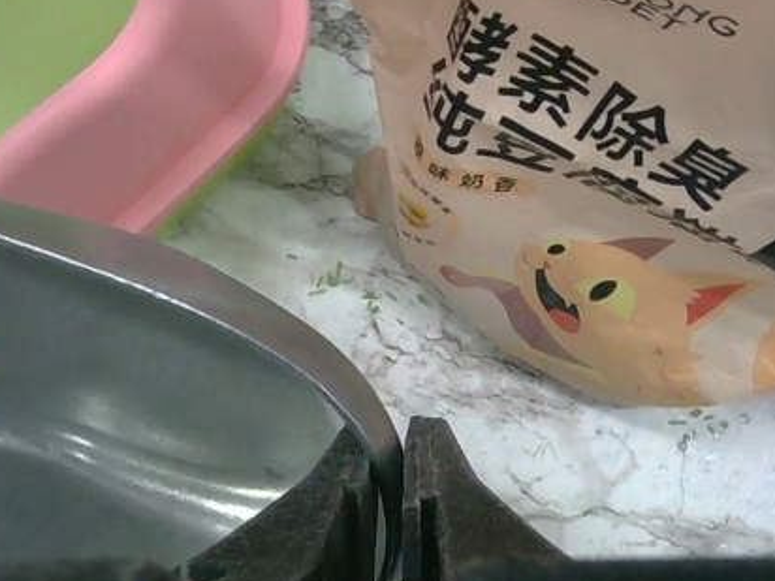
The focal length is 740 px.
[INFO] range to the bag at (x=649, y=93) from gripper tips: 12.0 centimetres
